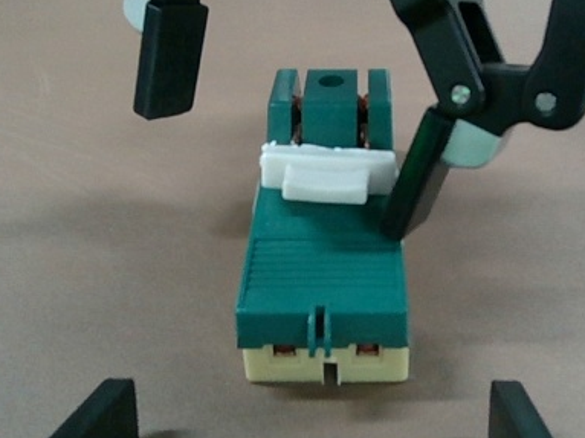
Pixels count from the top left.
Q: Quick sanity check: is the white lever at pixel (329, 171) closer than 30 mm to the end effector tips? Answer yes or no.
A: No
